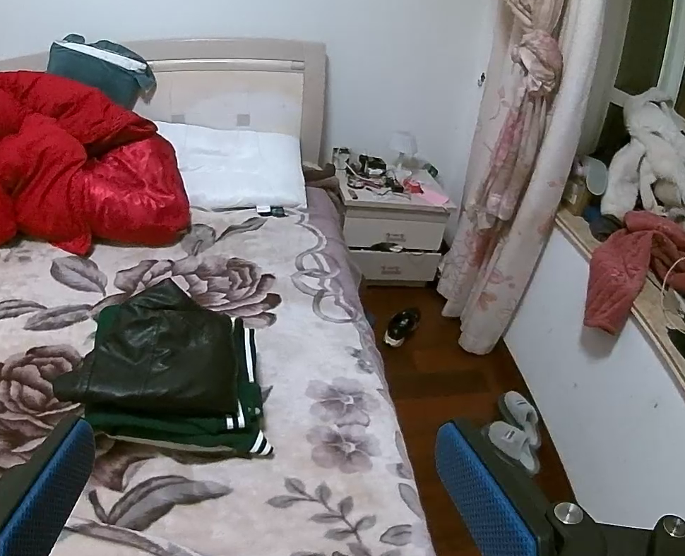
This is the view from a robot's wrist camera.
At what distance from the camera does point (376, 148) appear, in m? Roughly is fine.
Around 2.12 m
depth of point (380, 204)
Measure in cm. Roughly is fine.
Around 195 cm
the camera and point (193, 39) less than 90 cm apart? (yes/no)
No
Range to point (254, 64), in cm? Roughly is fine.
Around 173 cm
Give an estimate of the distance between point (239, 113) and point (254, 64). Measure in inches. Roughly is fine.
Around 9 in
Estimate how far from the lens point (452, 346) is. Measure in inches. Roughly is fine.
Around 77 in
